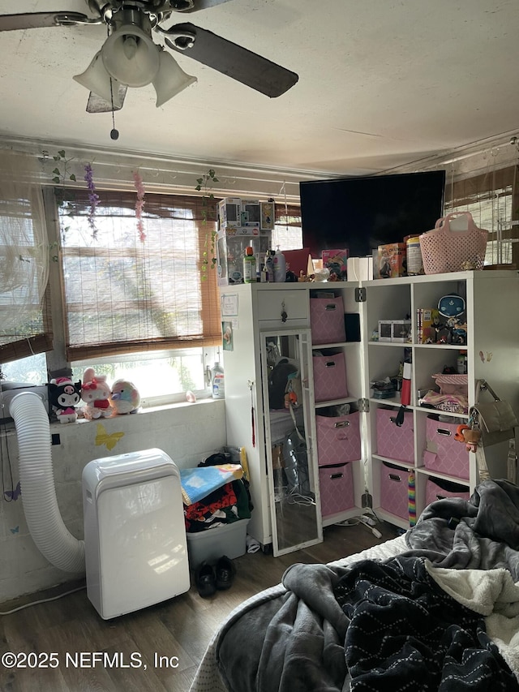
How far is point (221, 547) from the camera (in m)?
3.004
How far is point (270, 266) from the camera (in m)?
3.135
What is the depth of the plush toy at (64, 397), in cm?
291.0
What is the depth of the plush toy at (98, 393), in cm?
299.8
